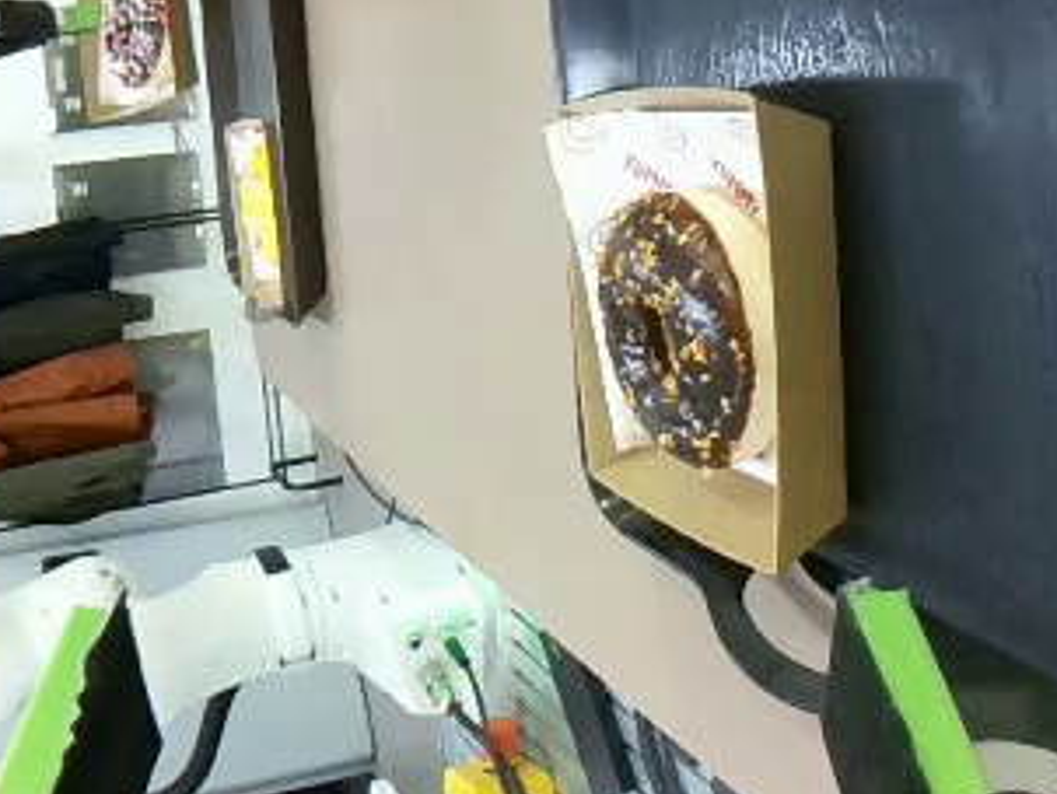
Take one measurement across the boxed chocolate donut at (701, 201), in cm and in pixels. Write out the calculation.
Actual size ≈ 15.0 cm
Opposite edges: (686, 93), (708, 547)
Apparent size = √((708 − 686)² + (547 − 93)²) = 455 px
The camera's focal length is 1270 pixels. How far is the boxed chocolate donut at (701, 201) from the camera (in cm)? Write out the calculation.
Distance from the camera = focal length × actual size / apparent size = 1270 × 15.0 / 455 = 41.9 cm
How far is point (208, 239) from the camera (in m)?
4.48
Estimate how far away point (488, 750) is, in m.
1.06
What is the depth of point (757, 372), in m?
0.38
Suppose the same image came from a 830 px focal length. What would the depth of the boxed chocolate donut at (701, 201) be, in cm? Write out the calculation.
Distance from the camera = focal length × actual size / apparent size = 830 × 15.0 / 455 = 27.4 cm
